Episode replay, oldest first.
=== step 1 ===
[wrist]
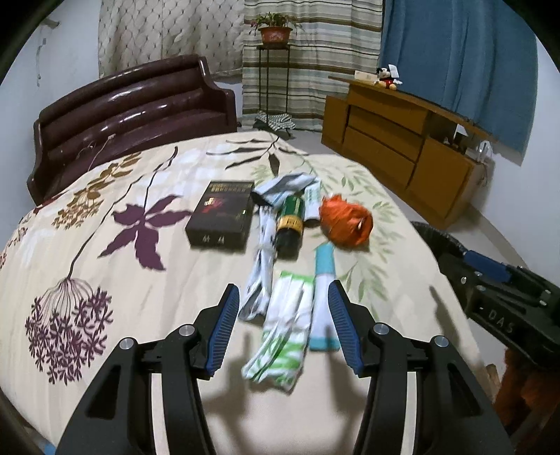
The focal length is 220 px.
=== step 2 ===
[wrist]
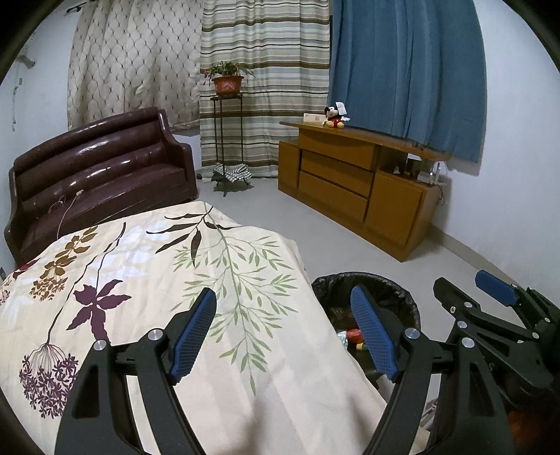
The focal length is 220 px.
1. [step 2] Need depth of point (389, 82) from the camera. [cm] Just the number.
122.7
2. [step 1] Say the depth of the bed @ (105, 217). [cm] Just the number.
22.2
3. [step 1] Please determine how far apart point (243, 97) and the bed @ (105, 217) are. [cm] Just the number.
228.6
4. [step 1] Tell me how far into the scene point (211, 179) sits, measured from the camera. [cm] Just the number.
28.4
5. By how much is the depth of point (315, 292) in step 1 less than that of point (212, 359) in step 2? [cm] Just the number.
3.2
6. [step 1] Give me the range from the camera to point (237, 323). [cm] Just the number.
14.8
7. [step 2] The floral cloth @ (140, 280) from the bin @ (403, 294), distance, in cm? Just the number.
49.0
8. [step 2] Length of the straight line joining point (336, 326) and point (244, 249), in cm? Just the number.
24.2
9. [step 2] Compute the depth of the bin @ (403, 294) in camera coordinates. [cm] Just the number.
39.1
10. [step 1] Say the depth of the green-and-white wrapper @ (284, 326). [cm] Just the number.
12.5
